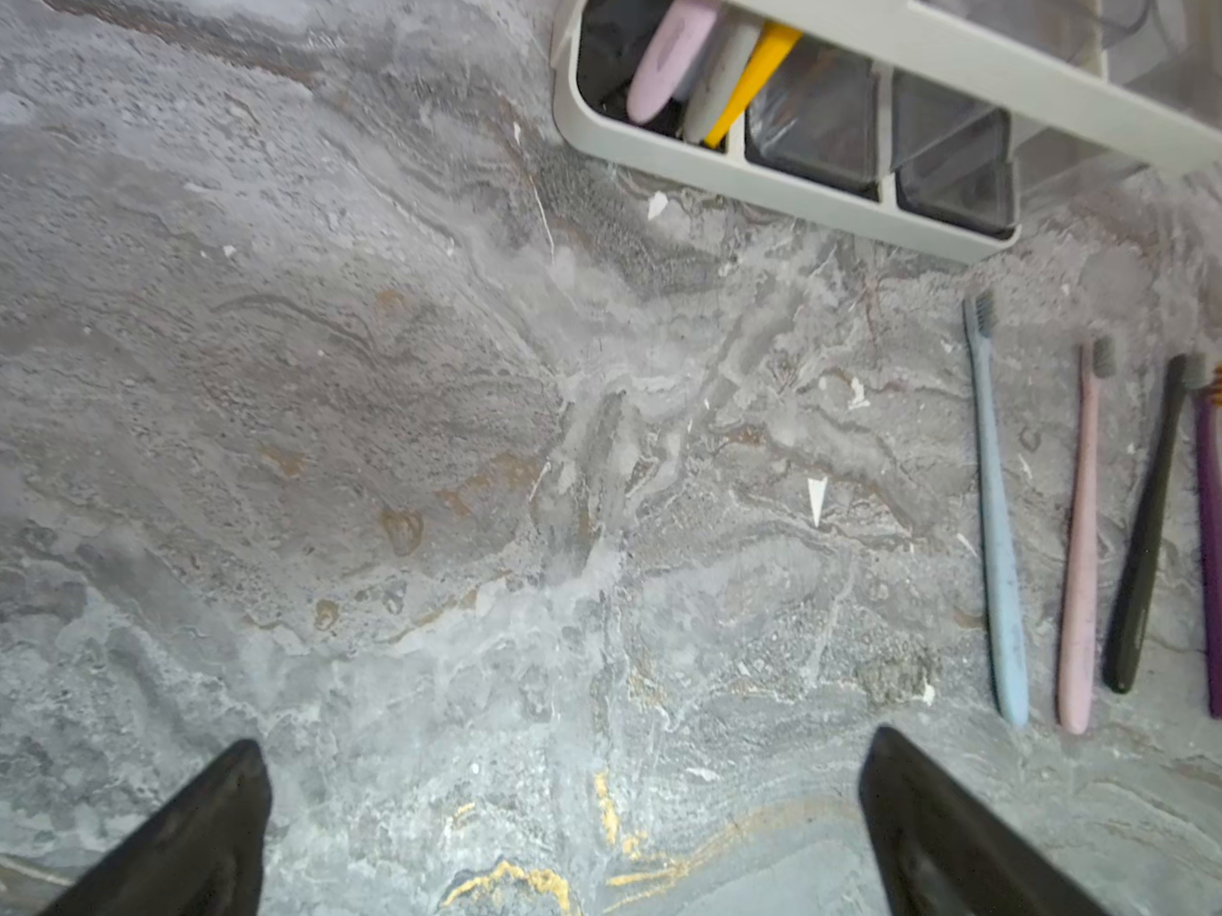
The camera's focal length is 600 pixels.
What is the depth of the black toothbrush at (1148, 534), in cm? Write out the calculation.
Physical span ≈ 18.2 cm
Endpoints: (1113, 690), (1189, 354)
Span in pixels = sqrt((1189 - 1113)^2 + (690 - 354)^2) = 344 px
Depth = focal length * physical span / span in pixels = 600 * 18.2 / 344 = 31.7 cm
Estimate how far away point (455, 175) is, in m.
0.222
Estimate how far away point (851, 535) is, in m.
0.254
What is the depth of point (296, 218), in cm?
20.3
